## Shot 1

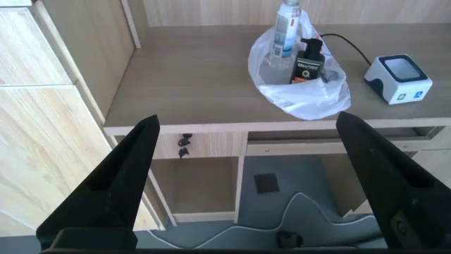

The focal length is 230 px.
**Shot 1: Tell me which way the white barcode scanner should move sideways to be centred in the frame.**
Left.

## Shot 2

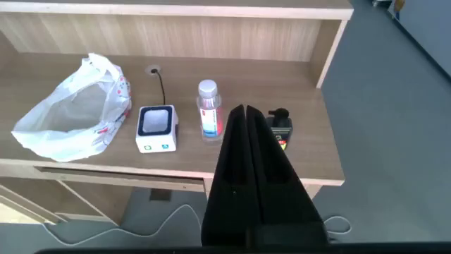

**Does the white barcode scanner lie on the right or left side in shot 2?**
Left.

